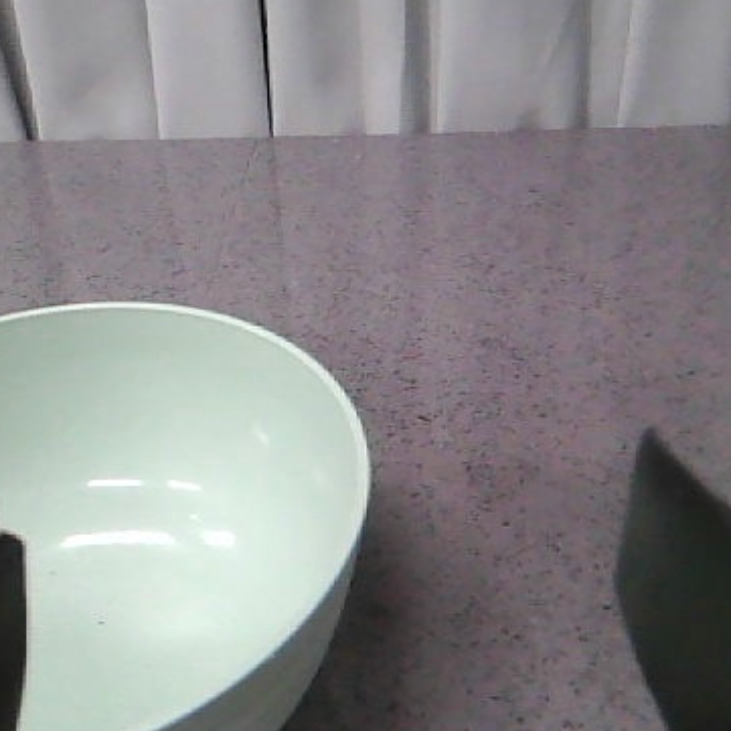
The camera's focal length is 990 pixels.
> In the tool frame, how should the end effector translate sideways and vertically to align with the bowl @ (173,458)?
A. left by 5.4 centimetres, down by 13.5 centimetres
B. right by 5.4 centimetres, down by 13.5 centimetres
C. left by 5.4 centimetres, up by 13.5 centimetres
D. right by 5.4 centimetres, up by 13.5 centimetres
A.
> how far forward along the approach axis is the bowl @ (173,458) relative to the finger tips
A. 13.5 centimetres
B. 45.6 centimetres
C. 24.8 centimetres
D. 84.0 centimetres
C.
